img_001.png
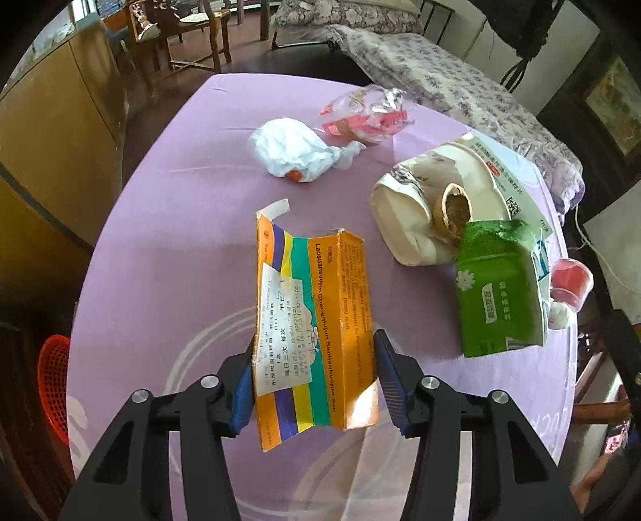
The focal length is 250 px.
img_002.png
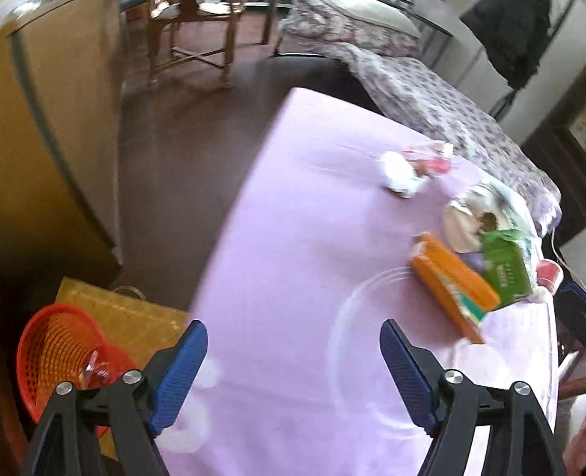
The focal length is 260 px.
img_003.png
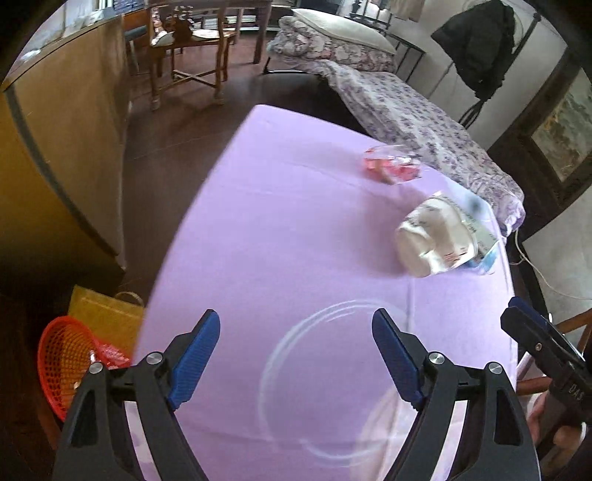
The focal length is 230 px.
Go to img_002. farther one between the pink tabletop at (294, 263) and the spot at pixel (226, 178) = the spot at pixel (226, 178)
